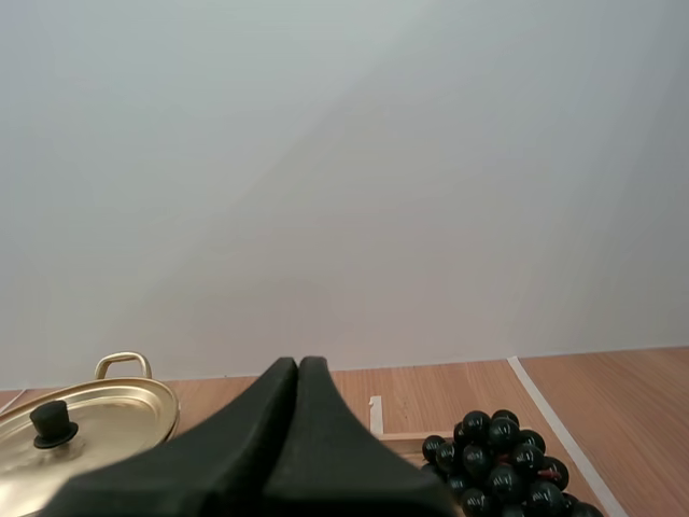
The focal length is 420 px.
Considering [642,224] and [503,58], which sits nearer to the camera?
[503,58]

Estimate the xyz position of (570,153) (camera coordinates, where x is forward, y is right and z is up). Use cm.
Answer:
(43.0, 23.1, 11.4)

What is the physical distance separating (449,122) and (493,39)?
0.282 feet

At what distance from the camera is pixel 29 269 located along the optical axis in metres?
0.494

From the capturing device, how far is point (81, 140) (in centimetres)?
44.6

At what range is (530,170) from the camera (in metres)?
0.436

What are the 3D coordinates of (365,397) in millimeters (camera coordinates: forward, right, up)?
(451, 20, -146)

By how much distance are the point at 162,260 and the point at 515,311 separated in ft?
1.356

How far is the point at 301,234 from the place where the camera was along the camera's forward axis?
0.466 meters

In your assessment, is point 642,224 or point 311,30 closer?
point 311,30

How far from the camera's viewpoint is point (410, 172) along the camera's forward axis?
1.450ft

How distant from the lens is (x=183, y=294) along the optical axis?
0.494 metres

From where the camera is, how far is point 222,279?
1.595 feet

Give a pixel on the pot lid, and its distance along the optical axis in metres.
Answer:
(76,431), 0.314 metres

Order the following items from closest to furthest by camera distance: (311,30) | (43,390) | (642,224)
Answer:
(311,30) → (642,224) → (43,390)

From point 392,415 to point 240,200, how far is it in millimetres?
277

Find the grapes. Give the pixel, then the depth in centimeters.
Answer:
(496,464), 27.1 centimeters

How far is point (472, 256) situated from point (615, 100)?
0.686ft

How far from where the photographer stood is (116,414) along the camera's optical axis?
13.44 inches
